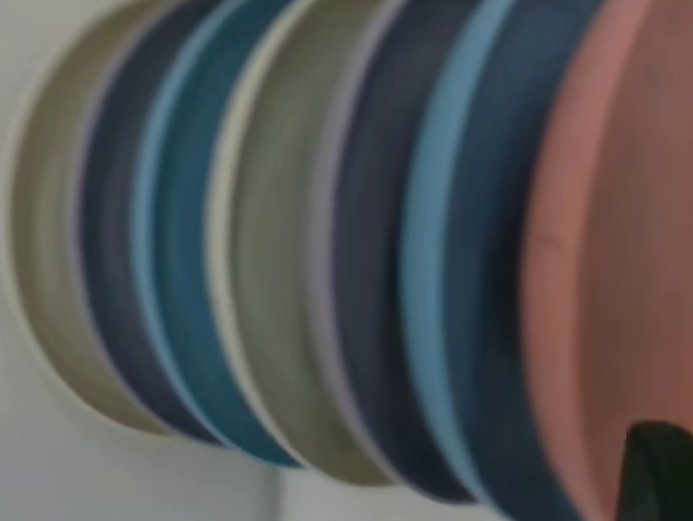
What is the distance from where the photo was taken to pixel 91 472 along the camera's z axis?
1.740ft

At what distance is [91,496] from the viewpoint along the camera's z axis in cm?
53.2

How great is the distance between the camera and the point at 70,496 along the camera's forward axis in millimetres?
524

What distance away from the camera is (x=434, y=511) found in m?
0.474

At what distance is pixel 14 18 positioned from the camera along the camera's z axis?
0.482 metres

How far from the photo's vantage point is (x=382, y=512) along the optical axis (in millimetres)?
499

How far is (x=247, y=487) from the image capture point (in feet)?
1.953

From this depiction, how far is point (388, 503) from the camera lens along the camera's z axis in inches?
19.53

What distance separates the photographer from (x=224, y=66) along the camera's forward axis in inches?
12.99
